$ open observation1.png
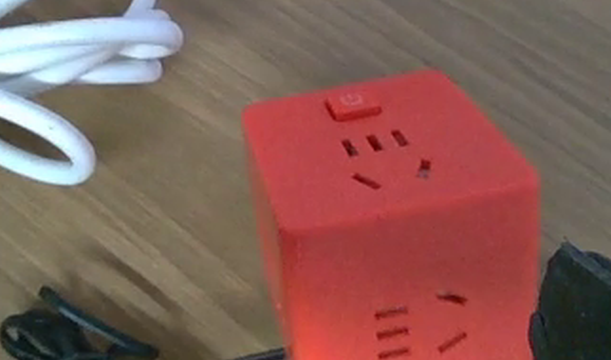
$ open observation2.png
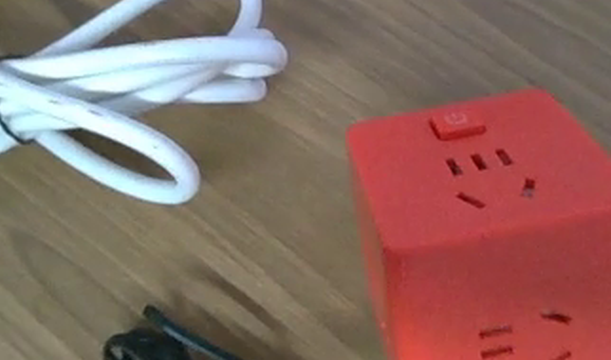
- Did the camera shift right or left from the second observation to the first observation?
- Right.
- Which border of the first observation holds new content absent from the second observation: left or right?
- Right.
